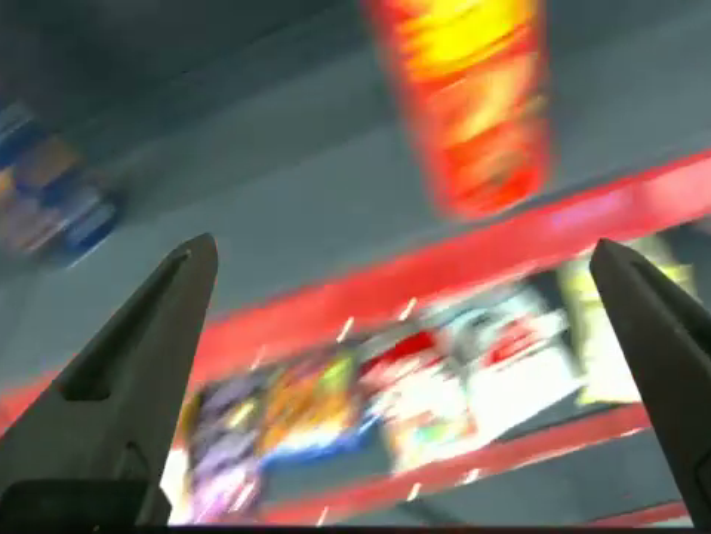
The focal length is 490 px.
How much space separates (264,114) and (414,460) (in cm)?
46.0

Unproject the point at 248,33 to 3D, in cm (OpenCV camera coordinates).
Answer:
(-10.7, -23.3, 49.3)

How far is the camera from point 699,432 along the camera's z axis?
83mm

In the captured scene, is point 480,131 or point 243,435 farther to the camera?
point 243,435

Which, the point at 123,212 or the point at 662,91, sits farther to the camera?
the point at 123,212

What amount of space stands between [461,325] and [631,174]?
40.7 centimetres

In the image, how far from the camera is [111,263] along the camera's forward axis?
1.449 feet

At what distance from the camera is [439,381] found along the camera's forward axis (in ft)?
2.129

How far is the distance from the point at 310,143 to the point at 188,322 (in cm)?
35.7

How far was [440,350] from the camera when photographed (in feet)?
2.197

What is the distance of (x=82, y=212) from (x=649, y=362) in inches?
18.44

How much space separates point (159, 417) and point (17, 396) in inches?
14.27

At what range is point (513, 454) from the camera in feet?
2.003

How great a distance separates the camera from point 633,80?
33.7 cm

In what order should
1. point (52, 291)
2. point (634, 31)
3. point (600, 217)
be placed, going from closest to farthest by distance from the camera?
point (600, 217)
point (634, 31)
point (52, 291)

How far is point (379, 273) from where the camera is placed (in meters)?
0.325

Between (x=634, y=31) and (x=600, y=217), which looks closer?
(x=600, y=217)

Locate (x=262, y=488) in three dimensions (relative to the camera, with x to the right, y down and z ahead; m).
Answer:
(-0.130, 0.313, 0.683)

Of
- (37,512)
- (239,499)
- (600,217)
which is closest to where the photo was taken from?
(37,512)

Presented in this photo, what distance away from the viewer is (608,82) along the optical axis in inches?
13.59

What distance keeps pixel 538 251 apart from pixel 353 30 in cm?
32.5

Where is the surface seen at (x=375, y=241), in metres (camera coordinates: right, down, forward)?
(0.014, -0.017, 0.335)

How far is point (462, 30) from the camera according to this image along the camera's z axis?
0.741 feet
